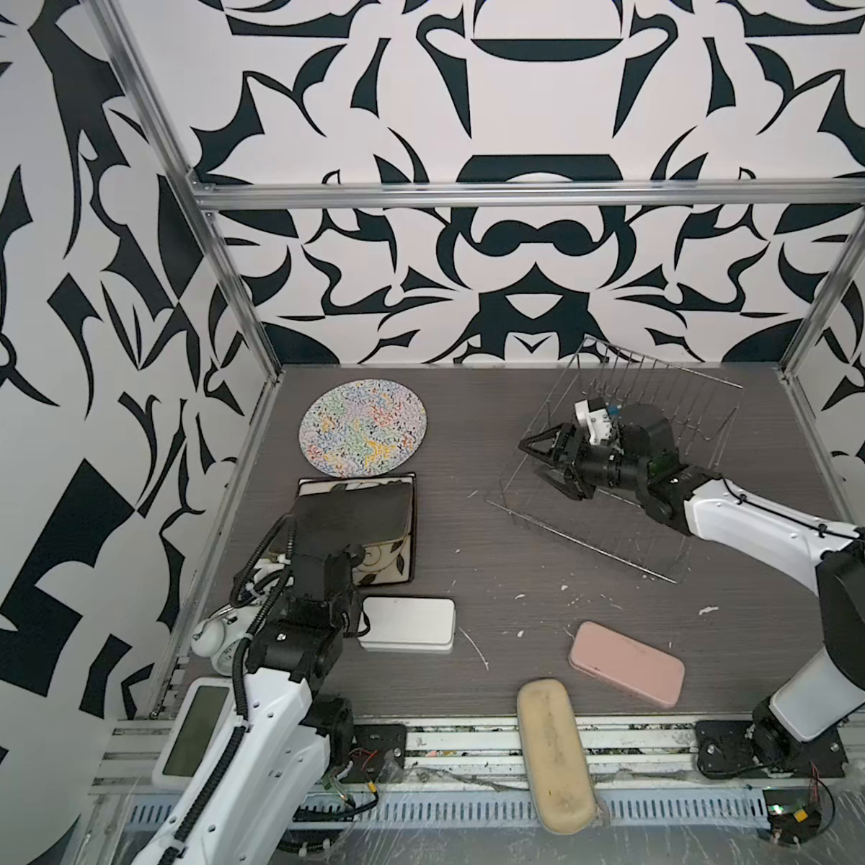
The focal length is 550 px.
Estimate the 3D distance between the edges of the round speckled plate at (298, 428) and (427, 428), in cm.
26.3
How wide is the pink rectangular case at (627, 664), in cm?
8.0
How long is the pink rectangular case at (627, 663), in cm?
17.1
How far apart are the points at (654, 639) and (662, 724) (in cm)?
11.5
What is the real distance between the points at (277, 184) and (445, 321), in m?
0.406
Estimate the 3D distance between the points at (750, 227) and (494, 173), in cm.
49.6
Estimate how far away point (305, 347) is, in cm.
123.8
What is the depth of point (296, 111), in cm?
86.7
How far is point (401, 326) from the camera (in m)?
1.209
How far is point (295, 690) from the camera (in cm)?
53.9
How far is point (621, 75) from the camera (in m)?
0.832
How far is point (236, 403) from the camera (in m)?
1.149
